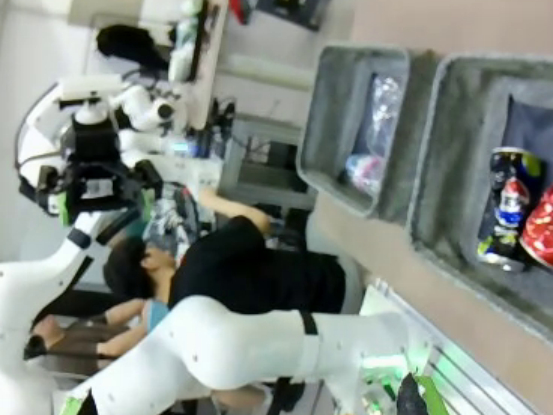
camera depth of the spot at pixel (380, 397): 892 millimeters
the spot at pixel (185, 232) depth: 2474 millimeters
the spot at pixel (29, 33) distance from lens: 4767 millimeters
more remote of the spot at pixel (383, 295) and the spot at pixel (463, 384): the spot at pixel (383, 295)
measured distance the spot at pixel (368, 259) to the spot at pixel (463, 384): 240 millimeters
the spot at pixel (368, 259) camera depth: 827 millimeters
